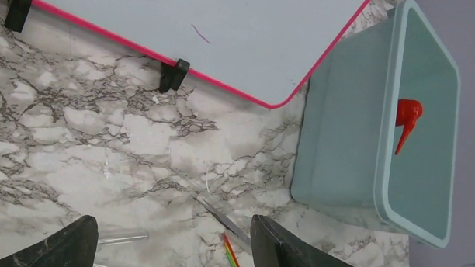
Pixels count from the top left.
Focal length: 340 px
In a vertically flipped version of this photo, is the red nozzle on the right or left?
right

Measuring the red nozzle's sideways offset from the gripper along the camera's left-to-right axis, is it positive or negative?
positive

